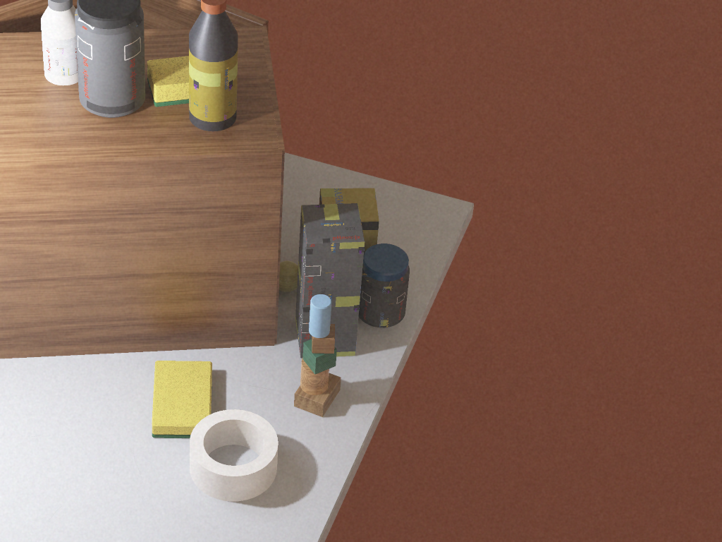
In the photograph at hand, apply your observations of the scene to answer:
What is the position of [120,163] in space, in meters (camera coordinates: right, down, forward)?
(-0.291, -0.130, 2.326)

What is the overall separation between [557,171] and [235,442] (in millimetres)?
1762

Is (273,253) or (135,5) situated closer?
(135,5)

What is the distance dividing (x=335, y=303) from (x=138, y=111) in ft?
1.182

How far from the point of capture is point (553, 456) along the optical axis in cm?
348.0

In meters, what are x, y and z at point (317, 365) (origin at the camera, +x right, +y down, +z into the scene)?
(-0.055, 0.121, 2.442)

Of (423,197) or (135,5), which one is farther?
(423,197)

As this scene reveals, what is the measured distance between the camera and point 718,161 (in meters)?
4.112

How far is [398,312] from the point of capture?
2599 millimetres

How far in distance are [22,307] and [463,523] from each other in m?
1.147

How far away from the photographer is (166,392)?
2.472 metres

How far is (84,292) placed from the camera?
2468 mm

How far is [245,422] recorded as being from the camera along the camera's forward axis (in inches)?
95.12

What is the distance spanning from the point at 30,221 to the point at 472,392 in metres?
1.387

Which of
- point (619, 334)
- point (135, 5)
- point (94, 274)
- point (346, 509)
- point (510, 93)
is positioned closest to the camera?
point (135, 5)

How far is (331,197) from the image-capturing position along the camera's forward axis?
2.607 meters

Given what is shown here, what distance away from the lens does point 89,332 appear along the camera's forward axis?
2519mm

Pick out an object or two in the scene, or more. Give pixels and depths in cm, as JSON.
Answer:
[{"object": "jar", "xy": [383, 285], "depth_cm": 255.4}]
